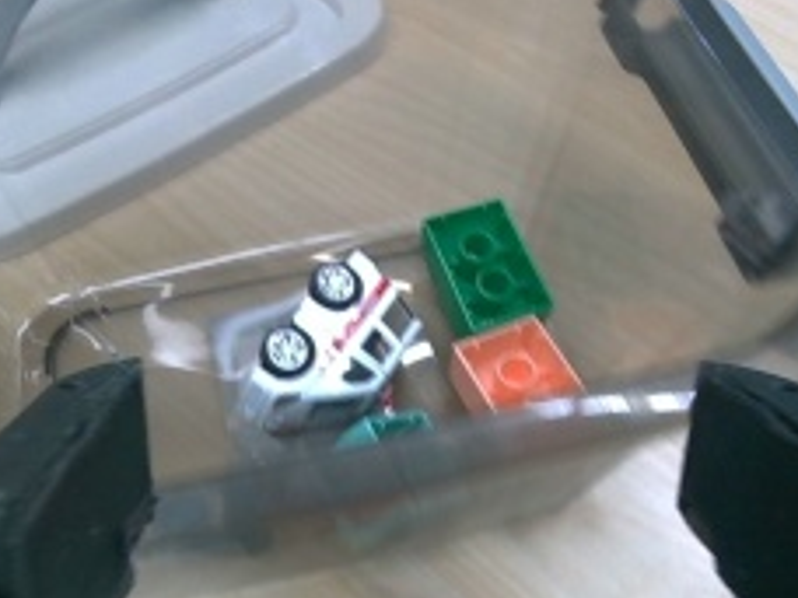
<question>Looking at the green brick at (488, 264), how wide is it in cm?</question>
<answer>About 3.5 cm across.</answer>
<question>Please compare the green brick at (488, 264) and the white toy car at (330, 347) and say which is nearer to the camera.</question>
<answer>Going with the white toy car.</answer>
